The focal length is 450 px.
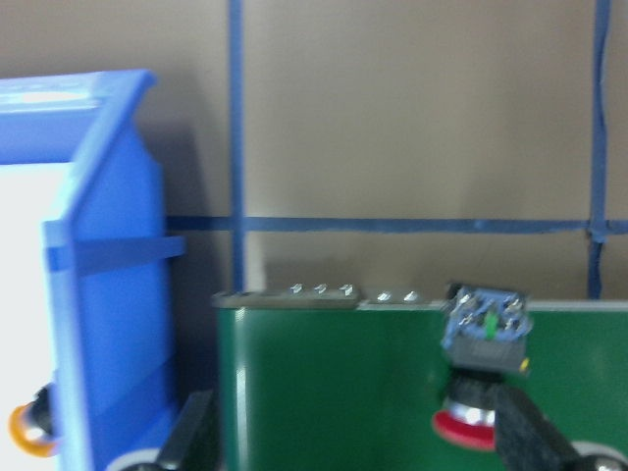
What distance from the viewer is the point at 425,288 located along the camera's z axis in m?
0.315

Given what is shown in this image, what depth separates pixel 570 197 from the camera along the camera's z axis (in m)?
0.309

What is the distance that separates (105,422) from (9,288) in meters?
0.146

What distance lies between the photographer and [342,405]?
247mm

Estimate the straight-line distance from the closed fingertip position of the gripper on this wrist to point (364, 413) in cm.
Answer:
9.6

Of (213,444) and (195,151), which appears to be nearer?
(213,444)

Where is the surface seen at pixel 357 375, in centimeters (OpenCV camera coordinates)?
(2.2, 7.5, 24.6)

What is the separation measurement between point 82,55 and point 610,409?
1.312 feet

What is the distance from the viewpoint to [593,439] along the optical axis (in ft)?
0.795

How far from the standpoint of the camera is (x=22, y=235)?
298 millimetres

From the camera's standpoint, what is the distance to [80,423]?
19.0cm

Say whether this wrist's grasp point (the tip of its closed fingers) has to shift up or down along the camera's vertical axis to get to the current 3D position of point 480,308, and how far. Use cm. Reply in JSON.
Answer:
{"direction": "up", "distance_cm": 2.0}

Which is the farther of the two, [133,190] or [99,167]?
[133,190]

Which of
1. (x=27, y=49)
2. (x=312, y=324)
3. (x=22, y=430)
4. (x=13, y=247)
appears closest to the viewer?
(x=312, y=324)

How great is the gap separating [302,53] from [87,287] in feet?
0.687

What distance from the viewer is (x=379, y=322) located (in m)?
0.245

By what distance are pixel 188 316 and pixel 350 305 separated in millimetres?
136

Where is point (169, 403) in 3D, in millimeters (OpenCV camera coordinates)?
(-99, 112, 306)

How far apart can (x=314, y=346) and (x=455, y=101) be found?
7.52 inches

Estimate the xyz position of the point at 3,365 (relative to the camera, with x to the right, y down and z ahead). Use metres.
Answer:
(-0.208, 0.085, 0.300)

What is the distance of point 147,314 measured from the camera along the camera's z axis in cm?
27.4

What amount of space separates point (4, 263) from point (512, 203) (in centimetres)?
34.2

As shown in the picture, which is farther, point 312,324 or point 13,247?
point 13,247

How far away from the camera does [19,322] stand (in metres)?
0.299

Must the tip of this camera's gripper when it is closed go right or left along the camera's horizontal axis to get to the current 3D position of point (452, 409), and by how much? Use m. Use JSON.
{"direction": "right", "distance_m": 0.060}

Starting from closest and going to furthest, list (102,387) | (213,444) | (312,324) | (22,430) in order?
(213,444) < (102,387) < (312,324) < (22,430)

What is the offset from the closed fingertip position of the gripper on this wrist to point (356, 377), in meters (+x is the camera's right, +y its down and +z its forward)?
(0.009, 0.018, 0.086)
